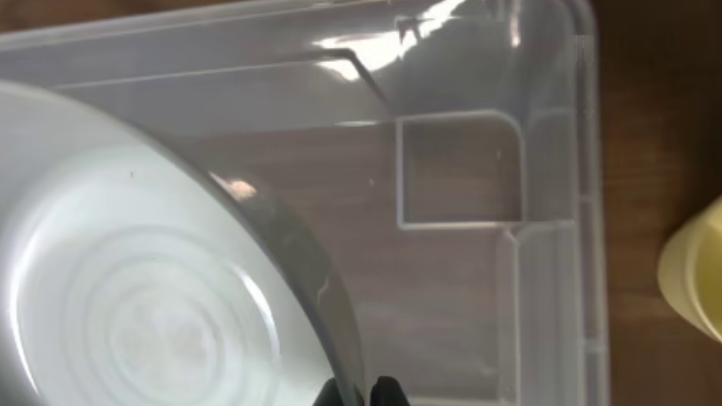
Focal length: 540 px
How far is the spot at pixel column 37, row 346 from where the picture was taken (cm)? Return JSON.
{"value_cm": 15.3}
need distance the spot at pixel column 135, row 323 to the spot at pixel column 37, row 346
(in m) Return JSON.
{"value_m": 0.035}
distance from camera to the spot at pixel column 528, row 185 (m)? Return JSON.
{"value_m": 0.319}
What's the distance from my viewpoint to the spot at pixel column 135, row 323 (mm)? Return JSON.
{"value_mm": 144}
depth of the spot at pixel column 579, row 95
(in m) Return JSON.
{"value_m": 0.189}
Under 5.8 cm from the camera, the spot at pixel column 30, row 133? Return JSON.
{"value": false}
